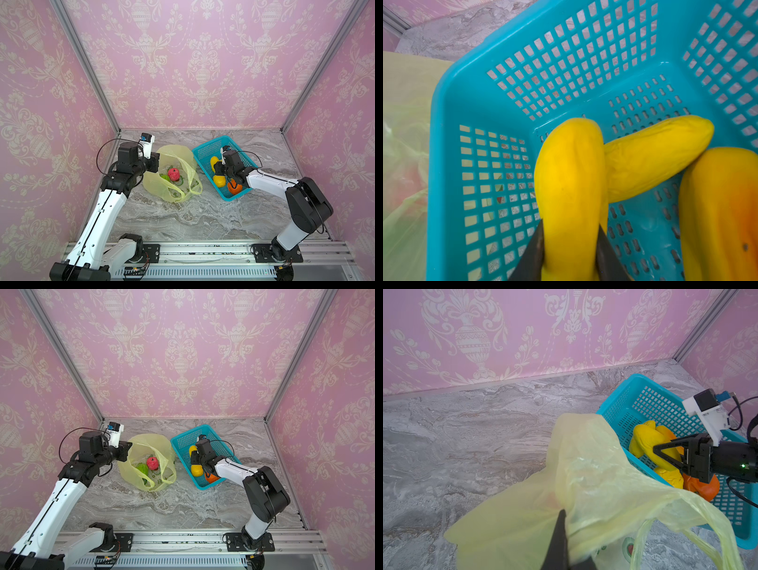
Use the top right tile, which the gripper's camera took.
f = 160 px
[request] Find the distance between the yellow oblong fruit at x=570, y=175 and the teal basket at x=451, y=121. (Unit: centimeters) Answer in JSON.
[reply] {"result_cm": 11.8}
[request] camera to the yellow oblong fruit at x=570, y=175 distance pls
(Unit: centimeters) Answer in JSON.
[reply] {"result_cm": 8.1}
[request] What's the distance to the spot at x=631, y=138 from the camera position in centimeters? Answer in JSON.
[reply] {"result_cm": 13.2}
[request] Along the viewing direction, how far away is the spot at x=693, y=70 in centimeters? Answer in JSON.
[reply] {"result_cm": 16.0}
